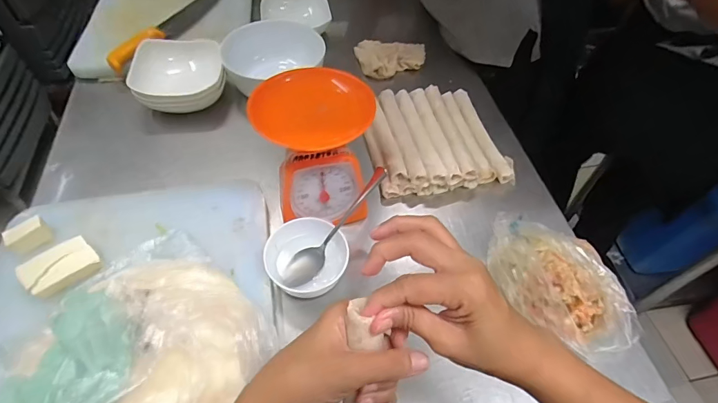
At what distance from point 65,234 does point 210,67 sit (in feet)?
1.13

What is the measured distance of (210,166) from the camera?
644 millimetres

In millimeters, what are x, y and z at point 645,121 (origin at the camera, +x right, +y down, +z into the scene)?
(651, -181, 925)

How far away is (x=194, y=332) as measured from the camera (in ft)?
1.39

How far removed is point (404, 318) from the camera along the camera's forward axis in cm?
26.8

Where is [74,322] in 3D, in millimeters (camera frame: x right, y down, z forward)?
(-300, 128, 428)

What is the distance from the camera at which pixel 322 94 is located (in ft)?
1.65

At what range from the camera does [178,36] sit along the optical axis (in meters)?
0.84

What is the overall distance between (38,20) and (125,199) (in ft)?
5.33

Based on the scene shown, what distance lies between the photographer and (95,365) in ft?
1.32

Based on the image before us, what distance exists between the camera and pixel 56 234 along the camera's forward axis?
1.761 feet

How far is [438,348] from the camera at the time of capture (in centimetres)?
26.4

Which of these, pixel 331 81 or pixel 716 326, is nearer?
pixel 331 81

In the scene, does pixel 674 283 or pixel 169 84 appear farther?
pixel 674 283

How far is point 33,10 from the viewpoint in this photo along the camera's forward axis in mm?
1630

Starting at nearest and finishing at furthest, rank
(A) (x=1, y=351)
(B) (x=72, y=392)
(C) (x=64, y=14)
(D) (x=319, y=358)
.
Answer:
1. (D) (x=319, y=358)
2. (B) (x=72, y=392)
3. (A) (x=1, y=351)
4. (C) (x=64, y=14)

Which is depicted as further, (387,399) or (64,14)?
(64,14)

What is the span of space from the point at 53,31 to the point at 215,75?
61.06 inches

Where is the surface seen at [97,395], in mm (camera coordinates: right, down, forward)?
(-247, 183, 385)

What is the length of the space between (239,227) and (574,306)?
0.44 meters

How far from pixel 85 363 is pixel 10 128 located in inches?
58.94

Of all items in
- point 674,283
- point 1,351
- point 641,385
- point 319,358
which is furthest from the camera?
point 674,283

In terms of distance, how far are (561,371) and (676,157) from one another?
94.9 centimetres
